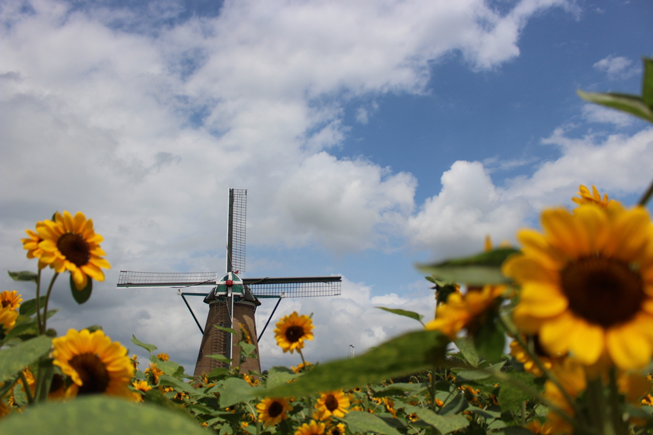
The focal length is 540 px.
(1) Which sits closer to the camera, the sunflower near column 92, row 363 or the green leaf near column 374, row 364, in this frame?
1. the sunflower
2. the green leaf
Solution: 2
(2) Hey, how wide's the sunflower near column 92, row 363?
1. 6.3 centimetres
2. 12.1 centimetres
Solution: 2
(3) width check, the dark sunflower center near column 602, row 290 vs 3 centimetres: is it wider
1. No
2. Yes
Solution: 2
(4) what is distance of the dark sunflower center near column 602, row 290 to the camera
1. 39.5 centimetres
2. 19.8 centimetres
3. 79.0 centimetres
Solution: 1
